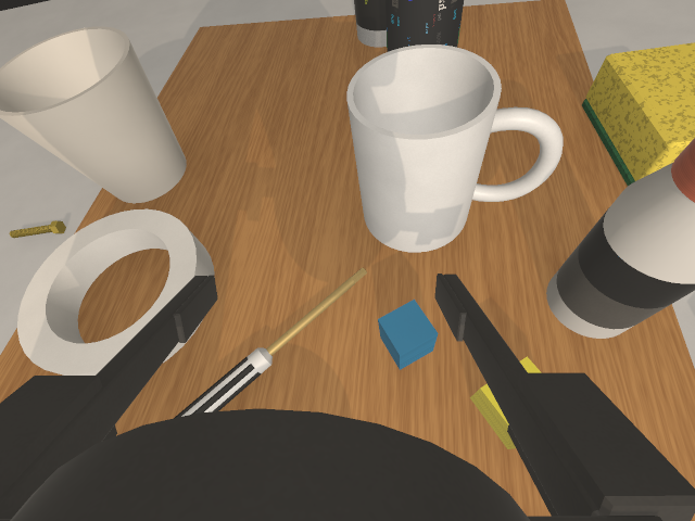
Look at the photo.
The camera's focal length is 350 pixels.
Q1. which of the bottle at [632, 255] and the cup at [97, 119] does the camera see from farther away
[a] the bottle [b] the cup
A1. [b]

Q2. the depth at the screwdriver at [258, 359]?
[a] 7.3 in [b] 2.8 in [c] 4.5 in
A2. [a]

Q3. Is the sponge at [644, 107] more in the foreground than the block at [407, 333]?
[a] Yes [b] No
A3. [b]

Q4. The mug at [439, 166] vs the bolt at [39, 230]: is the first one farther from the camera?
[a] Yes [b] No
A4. [b]

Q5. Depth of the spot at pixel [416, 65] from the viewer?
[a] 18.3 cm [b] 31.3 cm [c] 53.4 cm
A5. [a]

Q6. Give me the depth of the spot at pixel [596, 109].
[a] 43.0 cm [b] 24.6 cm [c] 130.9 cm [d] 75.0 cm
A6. [b]

